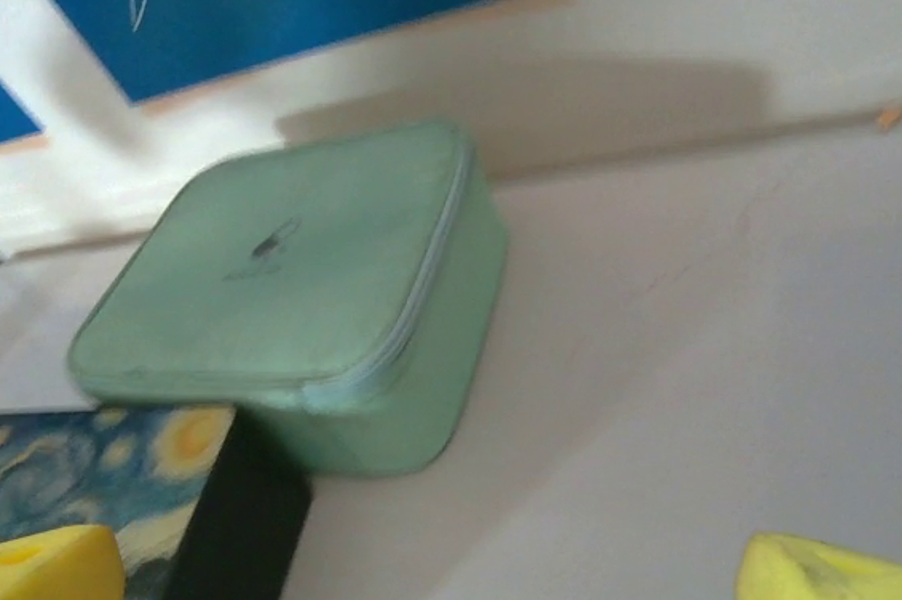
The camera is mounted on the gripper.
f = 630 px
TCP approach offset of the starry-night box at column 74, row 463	0.202 meters.
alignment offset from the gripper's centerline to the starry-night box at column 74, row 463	Left: 0.194 meters, down: 0.144 meters.
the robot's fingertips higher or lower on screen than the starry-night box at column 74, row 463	Lower.
